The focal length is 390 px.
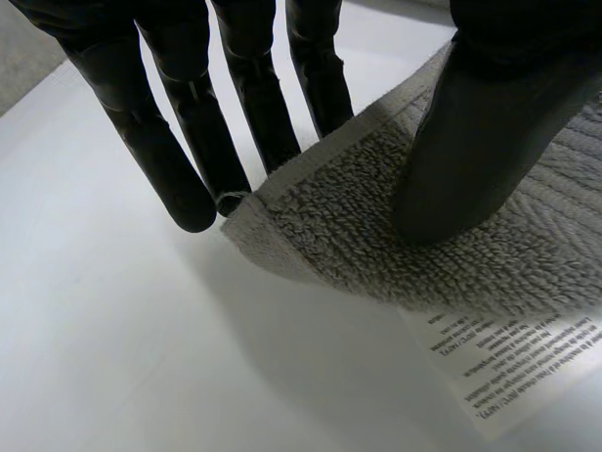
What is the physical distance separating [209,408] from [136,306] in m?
0.080

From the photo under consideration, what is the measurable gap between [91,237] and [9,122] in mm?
352

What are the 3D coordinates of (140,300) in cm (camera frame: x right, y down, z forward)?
(-9.2, 4.3, 21.8)

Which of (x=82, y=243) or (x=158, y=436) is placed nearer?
(x=158, y=436)

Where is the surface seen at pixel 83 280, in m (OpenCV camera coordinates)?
(-0.140, 0.035, 0.246)

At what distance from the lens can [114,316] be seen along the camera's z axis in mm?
220

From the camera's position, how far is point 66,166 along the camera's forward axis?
1.127 feet

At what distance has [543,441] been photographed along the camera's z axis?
0.122 meters

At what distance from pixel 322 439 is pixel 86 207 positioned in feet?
0.796

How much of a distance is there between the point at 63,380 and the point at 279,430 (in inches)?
5.33

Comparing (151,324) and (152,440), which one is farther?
(151,324)

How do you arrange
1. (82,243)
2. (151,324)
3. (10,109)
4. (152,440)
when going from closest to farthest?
(152,440)
(151,324)
(82,243)
(10,109)

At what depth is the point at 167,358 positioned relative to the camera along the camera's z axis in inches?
7.52

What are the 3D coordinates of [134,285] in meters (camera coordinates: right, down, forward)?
(-0.099, 0.035, 0.227)

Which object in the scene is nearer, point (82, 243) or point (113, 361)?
point (113, 361)

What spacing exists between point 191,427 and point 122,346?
66mm

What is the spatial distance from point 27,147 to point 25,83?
18.2 centimetres

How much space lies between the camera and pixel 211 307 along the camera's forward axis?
0.196 metres

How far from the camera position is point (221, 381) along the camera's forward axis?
0.173 m

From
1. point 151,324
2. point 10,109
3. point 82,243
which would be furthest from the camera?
point 10,109

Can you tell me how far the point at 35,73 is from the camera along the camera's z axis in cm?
53.3

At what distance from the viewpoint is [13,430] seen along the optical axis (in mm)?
203

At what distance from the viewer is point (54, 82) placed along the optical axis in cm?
50.9
